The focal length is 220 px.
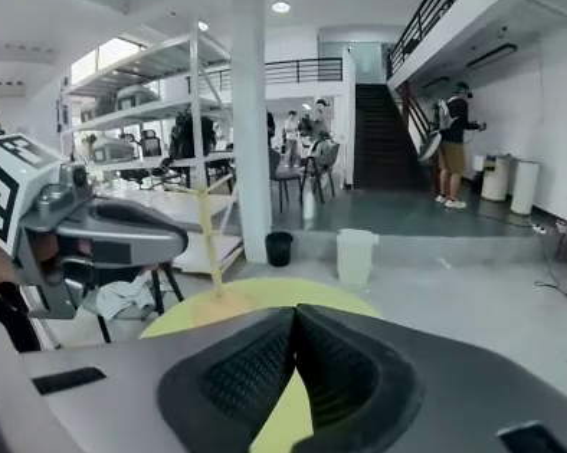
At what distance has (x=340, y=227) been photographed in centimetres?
210.9

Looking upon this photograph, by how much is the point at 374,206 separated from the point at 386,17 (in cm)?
638.9

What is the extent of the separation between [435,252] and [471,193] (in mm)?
2151

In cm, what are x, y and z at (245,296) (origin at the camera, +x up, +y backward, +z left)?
(-19.9, -60.8, 10.8)

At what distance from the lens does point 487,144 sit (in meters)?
2.790

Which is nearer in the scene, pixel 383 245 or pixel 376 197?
pixel 383 245

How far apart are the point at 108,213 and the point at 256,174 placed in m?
1.642

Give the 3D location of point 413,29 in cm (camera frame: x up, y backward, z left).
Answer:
(426.2, -310.7, -282.5)

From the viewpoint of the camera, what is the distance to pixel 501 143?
7.920 feet

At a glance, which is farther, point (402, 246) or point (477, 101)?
point (477, 101)

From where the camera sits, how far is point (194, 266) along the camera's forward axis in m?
1.817

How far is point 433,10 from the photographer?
2.164 meters

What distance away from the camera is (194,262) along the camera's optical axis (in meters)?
1.878

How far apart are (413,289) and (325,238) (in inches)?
35.25

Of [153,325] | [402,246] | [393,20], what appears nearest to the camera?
[153,325]

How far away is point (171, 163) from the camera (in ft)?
4.639

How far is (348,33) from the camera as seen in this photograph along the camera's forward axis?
5309 millimetres

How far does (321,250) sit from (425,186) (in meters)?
2.544

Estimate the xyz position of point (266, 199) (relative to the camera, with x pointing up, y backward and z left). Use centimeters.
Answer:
(25.2, -200.9, 15.6)

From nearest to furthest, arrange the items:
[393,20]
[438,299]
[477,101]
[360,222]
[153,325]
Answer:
[153,325]
[438,299]
[360,222]
[477,101]
[393,20]

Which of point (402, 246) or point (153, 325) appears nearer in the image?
point (153, 325)

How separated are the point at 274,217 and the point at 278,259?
23.17 inches

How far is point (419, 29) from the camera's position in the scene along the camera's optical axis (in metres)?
2.781
